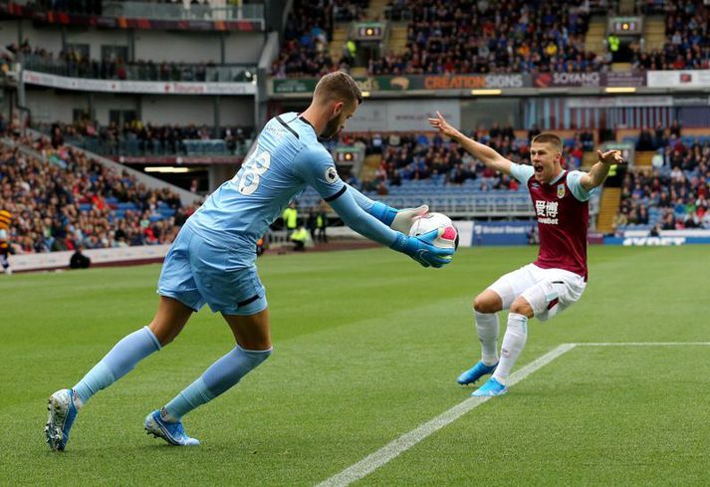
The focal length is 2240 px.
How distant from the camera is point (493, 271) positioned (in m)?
60.4

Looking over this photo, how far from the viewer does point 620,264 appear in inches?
2552

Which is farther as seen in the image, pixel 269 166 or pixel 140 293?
pixel 140 293

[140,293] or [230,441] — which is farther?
[140,293]

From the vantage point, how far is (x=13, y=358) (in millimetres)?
25473

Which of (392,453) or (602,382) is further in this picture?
(602,382)

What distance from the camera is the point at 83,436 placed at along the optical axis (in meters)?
15.2

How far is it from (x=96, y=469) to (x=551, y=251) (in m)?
7.61

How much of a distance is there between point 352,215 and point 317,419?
337 cm

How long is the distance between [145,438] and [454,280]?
37.7m

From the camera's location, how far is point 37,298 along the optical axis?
43.8 metres

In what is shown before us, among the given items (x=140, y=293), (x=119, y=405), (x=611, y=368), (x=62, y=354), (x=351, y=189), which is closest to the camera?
(x=351, y=189)

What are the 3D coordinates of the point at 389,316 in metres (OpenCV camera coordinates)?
(0.55, 1.14, 35.02)

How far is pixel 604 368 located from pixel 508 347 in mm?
3287

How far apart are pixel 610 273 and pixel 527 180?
3646cm

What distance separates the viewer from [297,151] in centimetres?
1351

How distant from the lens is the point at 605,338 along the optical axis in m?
27.9

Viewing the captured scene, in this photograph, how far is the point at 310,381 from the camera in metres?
20.7

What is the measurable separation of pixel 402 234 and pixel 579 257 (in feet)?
19.4

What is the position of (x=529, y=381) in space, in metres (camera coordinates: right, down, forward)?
(1.58, 1.25, 20.26)

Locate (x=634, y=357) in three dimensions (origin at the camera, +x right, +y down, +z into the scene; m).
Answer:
(2.99, 1.21, 23.89)

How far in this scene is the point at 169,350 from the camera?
26.4m

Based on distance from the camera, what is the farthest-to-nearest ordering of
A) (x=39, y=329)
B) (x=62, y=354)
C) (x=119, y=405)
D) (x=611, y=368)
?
(x=39, y=329) → (x=62, y=354) → (x=611, y=368) → (x=119, y=405)
